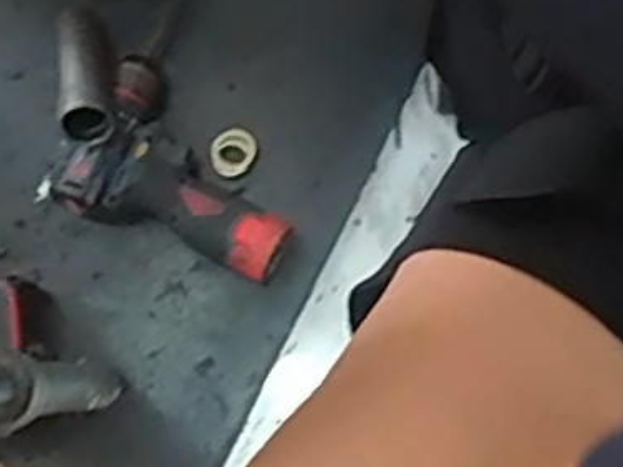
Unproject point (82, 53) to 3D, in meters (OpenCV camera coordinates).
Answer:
(-0.185, -0.146, 0.822)

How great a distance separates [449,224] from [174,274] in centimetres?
43.6

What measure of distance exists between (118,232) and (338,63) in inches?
9.35

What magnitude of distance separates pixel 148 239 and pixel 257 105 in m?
0.148

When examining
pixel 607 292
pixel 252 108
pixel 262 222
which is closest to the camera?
pixel 607 292

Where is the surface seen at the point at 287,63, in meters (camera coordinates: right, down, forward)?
(-0.021, -0.150, 0.879)

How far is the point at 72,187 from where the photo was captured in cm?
80.5

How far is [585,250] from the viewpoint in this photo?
1.207ft

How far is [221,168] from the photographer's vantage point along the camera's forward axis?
855 mm

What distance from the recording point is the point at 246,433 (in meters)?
0.814

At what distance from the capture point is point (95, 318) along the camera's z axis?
83.8 centimetres

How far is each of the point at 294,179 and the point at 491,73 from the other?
464 mm

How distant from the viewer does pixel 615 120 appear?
34.5 centimetres

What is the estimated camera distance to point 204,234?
31.22 inches

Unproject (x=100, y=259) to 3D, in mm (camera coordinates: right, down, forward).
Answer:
(-174, 20, 854)

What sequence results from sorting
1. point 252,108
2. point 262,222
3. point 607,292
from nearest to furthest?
1. point 607,292
2. point 262,222
3. point 252,108

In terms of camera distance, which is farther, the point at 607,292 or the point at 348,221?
the point at 348,221

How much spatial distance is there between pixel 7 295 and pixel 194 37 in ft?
0.890

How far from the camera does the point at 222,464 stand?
811 mm

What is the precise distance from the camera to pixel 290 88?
87.5cm

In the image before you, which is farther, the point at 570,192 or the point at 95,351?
the point at 95,351

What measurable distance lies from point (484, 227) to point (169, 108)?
0.508 m

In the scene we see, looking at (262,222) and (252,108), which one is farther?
(252,108)
